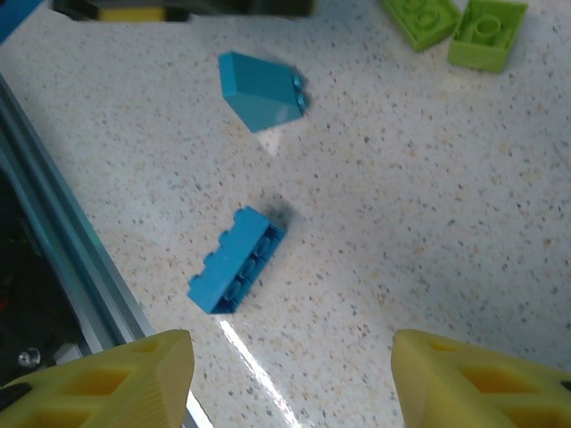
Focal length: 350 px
> If the metal rail at pixel x=111, y=320 were nudged slightly rightward in the image, would it get farther sideways from the lime green lego at pixel x=486, y=30?
no
> If you flipped this picture across its horizontal axis, on which side of the metal rail at pixel x=111, y=320 would the lime green lego at pixel x=486, y=30 be: left or right?
right
> Cropping in from just one edge, from which edge, top or bottom, would the lime green lego at pixel x=486, y=30 survive longer than the metal rail at pixel x=111, y=320?
bottom
